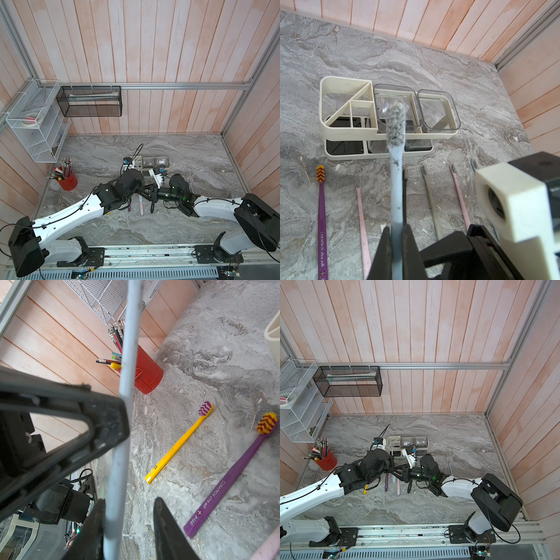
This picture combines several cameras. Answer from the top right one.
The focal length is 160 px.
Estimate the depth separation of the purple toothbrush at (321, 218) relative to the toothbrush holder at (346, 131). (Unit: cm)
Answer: 3.0 cm farther.
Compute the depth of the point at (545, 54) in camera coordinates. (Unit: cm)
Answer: 61.6 cm from the camera.
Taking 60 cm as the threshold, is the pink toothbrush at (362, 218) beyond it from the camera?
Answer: no
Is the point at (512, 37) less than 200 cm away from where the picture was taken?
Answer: yes
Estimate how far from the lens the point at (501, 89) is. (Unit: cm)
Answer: Around 63.4 cm.
